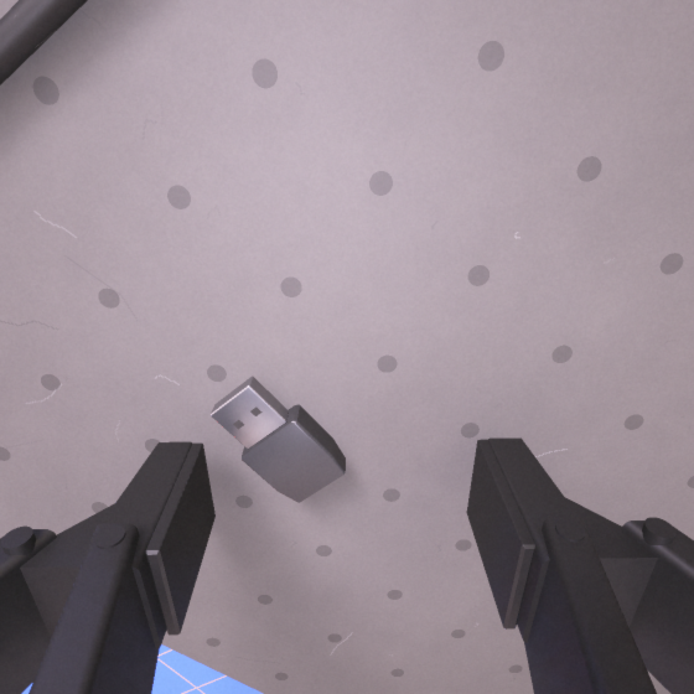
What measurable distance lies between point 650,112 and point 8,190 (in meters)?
0.116

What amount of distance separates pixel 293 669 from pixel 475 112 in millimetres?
166

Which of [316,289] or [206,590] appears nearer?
[316,289]

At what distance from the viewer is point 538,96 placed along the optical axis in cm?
8.1

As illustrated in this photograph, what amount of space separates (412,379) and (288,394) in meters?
0.028

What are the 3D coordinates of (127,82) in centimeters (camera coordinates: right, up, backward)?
(-3.7, 4.5, -8.1)

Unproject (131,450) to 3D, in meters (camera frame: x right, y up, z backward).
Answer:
(-0.052, -0.025, -0.115)

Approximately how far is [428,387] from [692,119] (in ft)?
0.224

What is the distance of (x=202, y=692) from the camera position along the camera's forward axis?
16.1 cm

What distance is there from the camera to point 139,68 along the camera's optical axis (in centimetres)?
8.0

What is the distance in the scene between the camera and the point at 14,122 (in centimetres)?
8.4

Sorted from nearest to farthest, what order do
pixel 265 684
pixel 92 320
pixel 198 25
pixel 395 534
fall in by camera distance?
pixel 198 25, pixel 92 320, pixel 395 534, pixel 265 684

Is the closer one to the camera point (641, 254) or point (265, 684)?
point (641, 254)

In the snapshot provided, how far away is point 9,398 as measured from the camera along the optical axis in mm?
109

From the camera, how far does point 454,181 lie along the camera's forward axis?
87 mm

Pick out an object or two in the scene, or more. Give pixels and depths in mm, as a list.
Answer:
- plug (280, 441): 105 mm

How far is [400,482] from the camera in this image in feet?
0.390

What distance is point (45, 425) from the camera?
112 mm
